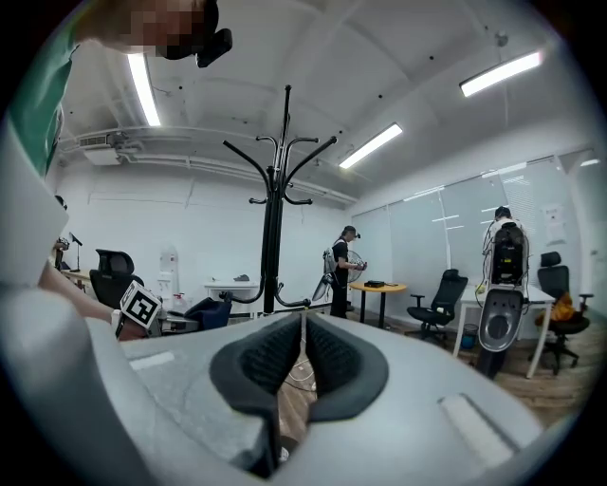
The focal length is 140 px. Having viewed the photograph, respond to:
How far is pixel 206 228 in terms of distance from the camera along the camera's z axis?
2365 millimetres

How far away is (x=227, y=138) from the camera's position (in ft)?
7.477

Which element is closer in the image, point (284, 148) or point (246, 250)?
point (284, 148)

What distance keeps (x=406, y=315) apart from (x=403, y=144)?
11.365ft

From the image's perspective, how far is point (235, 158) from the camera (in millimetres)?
2560

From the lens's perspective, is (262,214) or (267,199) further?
(262,214)

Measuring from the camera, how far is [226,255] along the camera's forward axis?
249.3 cm

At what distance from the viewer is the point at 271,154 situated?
284.6 centimetres

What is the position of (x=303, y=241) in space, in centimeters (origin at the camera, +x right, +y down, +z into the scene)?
(-5.5, 1.4, 334.9)

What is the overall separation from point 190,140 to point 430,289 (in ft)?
17.152

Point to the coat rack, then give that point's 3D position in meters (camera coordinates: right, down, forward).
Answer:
(273, 218), at (-0.095, -0.066, 0.418)

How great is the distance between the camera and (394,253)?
8.688ft

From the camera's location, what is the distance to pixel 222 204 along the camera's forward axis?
2557 mm

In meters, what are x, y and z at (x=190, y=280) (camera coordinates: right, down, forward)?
(-2.066, 0.709, 2.114)

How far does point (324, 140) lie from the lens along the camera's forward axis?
2.886m

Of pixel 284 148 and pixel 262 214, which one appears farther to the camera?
pixel 262 214

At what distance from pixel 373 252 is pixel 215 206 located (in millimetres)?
3508

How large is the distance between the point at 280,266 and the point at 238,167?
2114 millimetres
